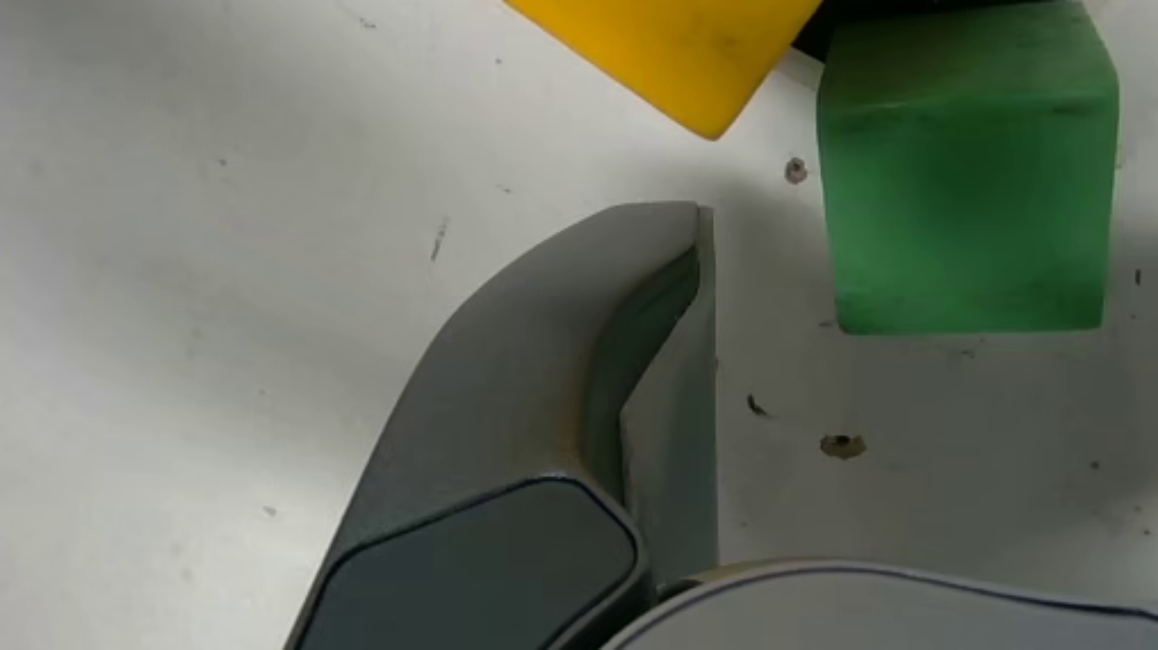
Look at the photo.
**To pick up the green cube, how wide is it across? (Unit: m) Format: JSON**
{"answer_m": 0.039}

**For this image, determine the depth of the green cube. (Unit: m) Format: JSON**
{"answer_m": 0.120}

